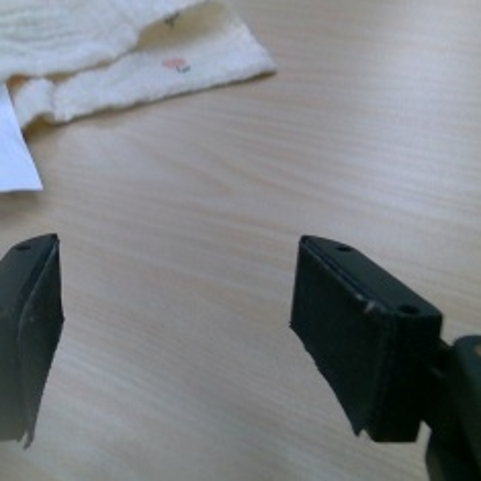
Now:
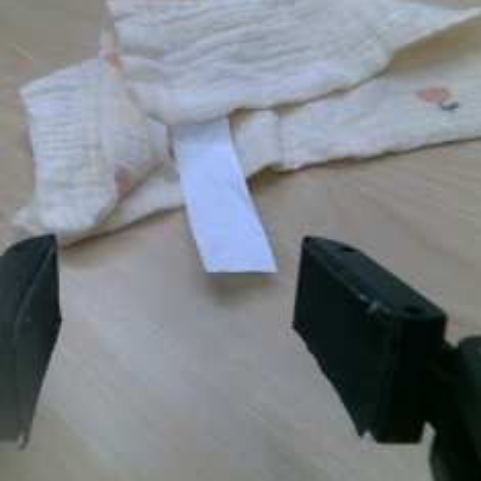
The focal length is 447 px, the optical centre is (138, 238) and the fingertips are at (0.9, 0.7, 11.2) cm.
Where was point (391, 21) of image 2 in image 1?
[137, 9]
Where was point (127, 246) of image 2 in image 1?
out of view
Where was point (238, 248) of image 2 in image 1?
[8, 176]
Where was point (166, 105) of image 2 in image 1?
out of view
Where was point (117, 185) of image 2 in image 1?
out of view
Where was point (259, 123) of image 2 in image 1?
[34, 87]
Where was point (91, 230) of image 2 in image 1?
out of view
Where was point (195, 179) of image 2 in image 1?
out of view
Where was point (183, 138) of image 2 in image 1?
out of view
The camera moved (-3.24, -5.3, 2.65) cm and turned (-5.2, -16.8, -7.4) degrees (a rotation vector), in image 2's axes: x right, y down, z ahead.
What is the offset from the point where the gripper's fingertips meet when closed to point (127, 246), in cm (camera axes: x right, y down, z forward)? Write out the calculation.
In image 1: out of view, so can't triangulate
Estimated depth ≈ 20.0 cm
Right of the camera = (x - centre x) · depth / focal length = (127 - 138) · 20.0 / 447 = -0.5 cm
Down from the camera = (y - centre y) · depth / focal length = (246 - 238) · 20.0 / 447 = 0.4 cm
From the fingertips = (right, down, depth) - fingertips = (-0.5, 0.4, 20.0) - (0.9, 0.7, 11.2) = (-1.4, -0.3, 8.8) cm
Between the fingers? no
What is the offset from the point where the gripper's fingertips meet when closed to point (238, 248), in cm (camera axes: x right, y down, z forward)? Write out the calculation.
In image 1: (8, 176)
Lens distortion: small
Without the rotation = (8, 176) rotated by (5.2, 16.8, 7.4) degrees = (153, 129)
Shift in y = 129 - 248 = -119 px
Pixels from centre = 129 - 238 = -109 px
Depth = (focal length · move down - pixels from centre · move ahead) / shift = (447 · (-5.3) - (-109) · 2.65) / (-119) = (-2369.1 - (-288.85)) / (-119) = -2080.25 / (-119) = 17.5 cm
Right of the camera = (x - centre x) · depth / focal length = (238 - 138) · 17.5 / 447 = 3.9 cm
Down from the camera = (y - centre y) · depth / focal length = (248 - 238) · 17.5 / 447 = 0.4 cm
From the fingertips = (right, down, depth) - fingertips = (3.9, 0.4, 17.5) - (0.9, 0.7, 11.2) = (3.0, -0.3, 6.3) cm
Between the fingers? no
